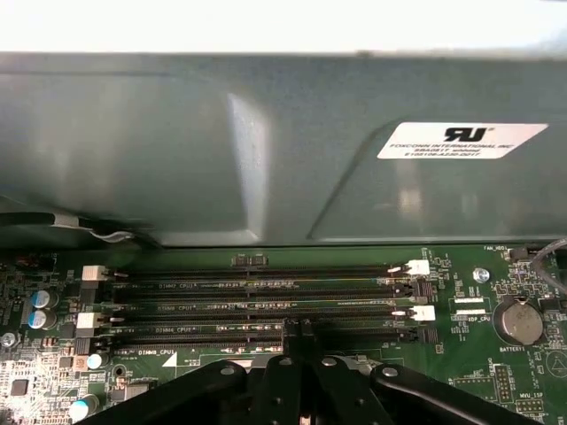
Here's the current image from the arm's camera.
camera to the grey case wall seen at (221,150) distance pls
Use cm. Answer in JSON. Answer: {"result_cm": 8.2}
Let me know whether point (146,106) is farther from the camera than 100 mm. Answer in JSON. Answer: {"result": false}
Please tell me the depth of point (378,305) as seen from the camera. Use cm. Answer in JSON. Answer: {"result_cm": 17.4}
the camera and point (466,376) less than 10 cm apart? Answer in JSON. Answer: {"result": false}
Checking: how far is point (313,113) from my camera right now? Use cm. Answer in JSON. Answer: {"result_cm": 6.6}
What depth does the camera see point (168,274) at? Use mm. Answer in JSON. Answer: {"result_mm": 174}
